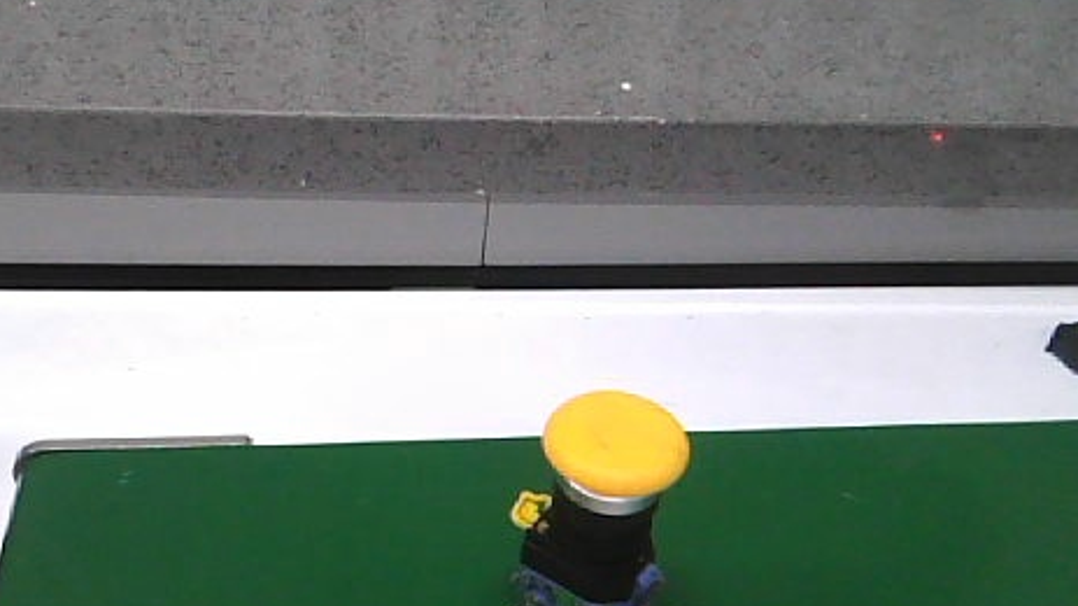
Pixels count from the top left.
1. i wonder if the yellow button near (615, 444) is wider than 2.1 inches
nope
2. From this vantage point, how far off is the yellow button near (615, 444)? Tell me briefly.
Roughly 11.7 inches.
